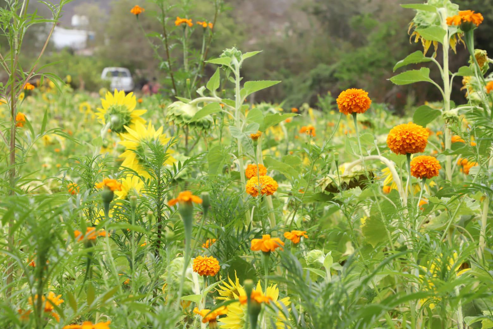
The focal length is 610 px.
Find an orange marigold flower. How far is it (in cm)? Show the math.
Position in the image: (407, 138)
Opposite edges: (387, 141), (427, 136)
Apparent span = sqrt((427 - 387)^2 + (141 - 136)^2) = 40 px
Physical span: about 8.0 cm
Depth = focal length * physical span / apparent span = 610 * 8.0 / 40 = 122.0 cm
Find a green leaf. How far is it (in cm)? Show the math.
Position in the image: (412, 76)
Opposite edges: (390, 80), (429, 73)
Apparent span = sqrt((429 - 390)^2 + (80 - 73)^2) = 40 px
Physical span: about 9.7 cm
Depth = focal length * physical span / apparent span = 610 * 9.7 / 40 = 147.9 cm
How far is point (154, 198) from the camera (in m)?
1.242
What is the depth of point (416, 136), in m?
1.197
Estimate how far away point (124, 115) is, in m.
1.605
